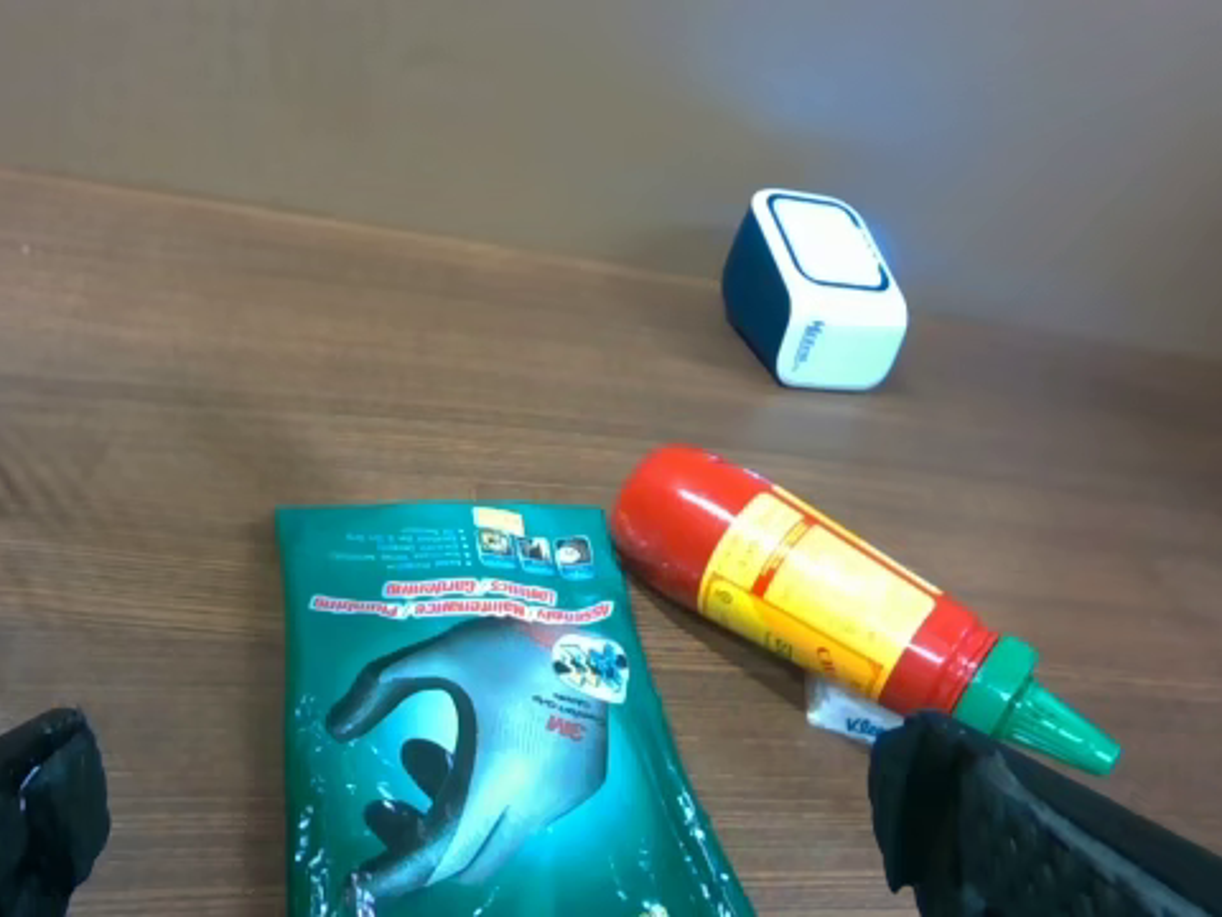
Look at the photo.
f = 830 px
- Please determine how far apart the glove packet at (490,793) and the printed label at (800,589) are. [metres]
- 0.133 meters
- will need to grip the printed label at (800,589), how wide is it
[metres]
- 0.071 meters
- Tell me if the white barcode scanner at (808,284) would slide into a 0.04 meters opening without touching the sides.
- No
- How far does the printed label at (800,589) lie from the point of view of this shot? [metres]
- 0.297 meters
